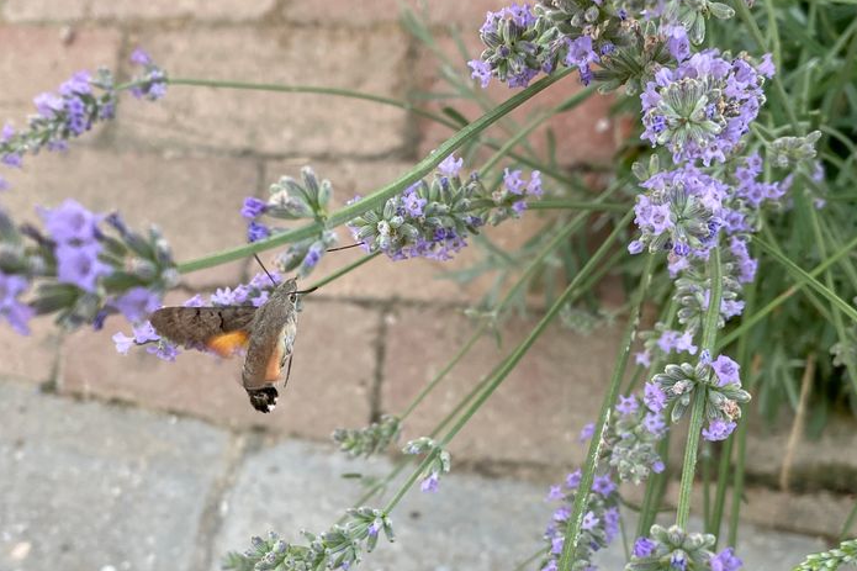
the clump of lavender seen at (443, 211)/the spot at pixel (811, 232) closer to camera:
The clump of lavender seen at (443, 211)
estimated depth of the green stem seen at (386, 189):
38.1 centimeters
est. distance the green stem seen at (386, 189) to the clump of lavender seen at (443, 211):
5.9 centimeters
